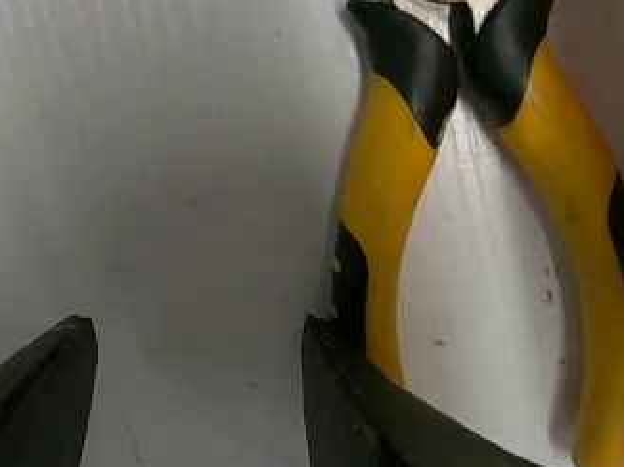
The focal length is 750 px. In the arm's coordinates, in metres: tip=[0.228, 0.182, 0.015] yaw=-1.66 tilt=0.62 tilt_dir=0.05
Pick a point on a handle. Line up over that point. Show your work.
Handle: at (523, 92)
Spot straight below the gripper: (200, 325)
Error right in the picture ≈ 0.056 m
Error up in the picture ≈ 0.048 m
Picture right, in the arm's axes = (cos(yaw), sin(yaw)) = (cos(-1.66), sin(-1.66)) = (-0.089, -0.996)
Picture up, in the arm's axes = (-sin(yaw), cos(yaw)) = (0.996, -0.089)
Move = error right × picture right + error up × picture up = 0.056 × (-0.089, -0.996) + 0.048 × (0.996, -0.089) = (0.043, -0.060) m
Target = tip + move = (0.228, 0.182) + (0.043, -0.060) = (0.271, 0.122) m
Length of the move = √(0.043² + (-0.060)²) = 0.074 m
Lined up before the move (within 0.02 m)? 0.074 ≥ 0.02, so no
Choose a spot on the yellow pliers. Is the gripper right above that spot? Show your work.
Yellow pliers: at (464, 22)
Spot straight below the gripper: (200, 325)
Error right in the picture ≈ 0.046 m
Error up in the picture ≈ 0.060 m
Picture right, in the arm's axes = (cos(yaw), sin(yaw)) = (cos(-1.66), sin(-1.66)) = (-0.089, -0.996)
Picture up, in the arm's axes = (-sin(yaw), cos(yaw)) = (0.996, -0.089)
Move = error right × picture right + error up × picture up = 0.046 × (-0.089, -0.996) + 0.060 × (0.996, -0.089) = (0.056, -0.051) m
Target = tip + move = (0.228, 0.182) + (0.056, -0.051) = (0.284, 0.131) m
Length of the move = √(0.056² + (-0.051)²) = 0.076 m
Lined up (within 0.02 m)? 0.076 ≥ 0.02, so no
